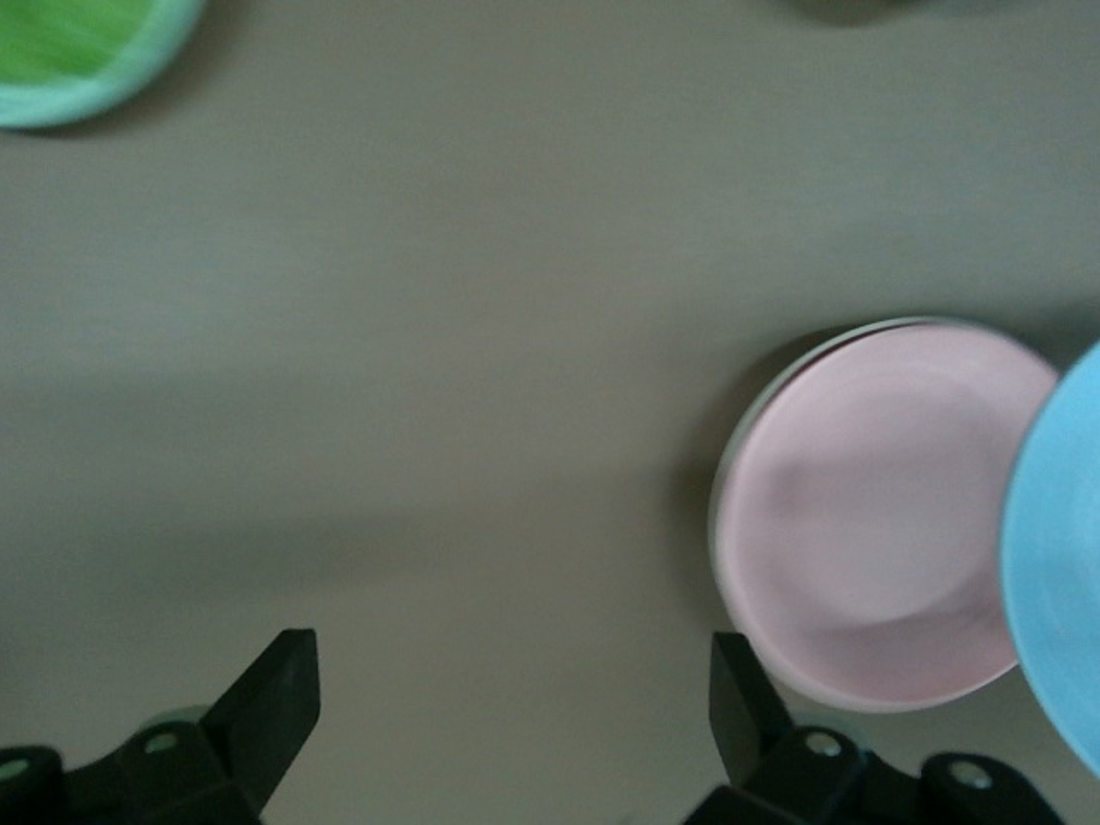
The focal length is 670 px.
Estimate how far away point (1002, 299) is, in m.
0.350
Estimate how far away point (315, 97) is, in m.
0.314
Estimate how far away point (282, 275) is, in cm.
32.6
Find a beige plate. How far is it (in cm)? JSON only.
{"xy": [719, 502], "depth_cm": 32.5}
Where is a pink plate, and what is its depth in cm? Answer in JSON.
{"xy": [877, 518], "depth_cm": 34.7}
